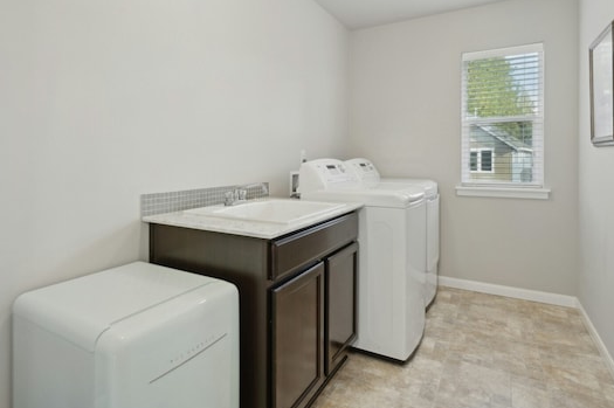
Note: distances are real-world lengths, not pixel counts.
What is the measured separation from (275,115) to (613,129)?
1962mm

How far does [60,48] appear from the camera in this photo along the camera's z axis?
1336mm

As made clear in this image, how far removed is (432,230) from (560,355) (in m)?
1.10

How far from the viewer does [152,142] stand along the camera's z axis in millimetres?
1740

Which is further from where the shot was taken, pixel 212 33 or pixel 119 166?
pixel 212 33

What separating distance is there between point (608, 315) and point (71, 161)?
289 centimetres

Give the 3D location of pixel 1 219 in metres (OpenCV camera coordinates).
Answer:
(-1.02, 0.05, 1.19)

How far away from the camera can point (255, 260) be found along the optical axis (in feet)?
4.68

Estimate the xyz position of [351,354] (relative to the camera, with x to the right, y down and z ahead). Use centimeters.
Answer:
(27, 94, 237)

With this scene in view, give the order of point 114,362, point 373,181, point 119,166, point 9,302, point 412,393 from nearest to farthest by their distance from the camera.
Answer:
point 114,362 < point 9,302 < point 119,166 < point 412,393 < point 373,181

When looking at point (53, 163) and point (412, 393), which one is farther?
point (412, 393)

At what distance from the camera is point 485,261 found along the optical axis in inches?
138

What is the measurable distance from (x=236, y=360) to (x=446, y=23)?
348cm

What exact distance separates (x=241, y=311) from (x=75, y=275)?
0.67m

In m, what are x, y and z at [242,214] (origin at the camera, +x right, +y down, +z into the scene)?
(-0.35, 0.06, 2.02)

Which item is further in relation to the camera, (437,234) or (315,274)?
(437,234)

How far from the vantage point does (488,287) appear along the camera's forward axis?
11.5ft

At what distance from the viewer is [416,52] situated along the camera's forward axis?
12.1ft

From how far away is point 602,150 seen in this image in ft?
7.97

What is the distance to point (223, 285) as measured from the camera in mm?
1322

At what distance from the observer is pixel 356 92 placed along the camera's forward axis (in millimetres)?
3961

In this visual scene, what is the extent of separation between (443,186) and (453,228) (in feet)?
1.32

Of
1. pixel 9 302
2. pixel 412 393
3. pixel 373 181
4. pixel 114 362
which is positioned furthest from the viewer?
pixel 373 181
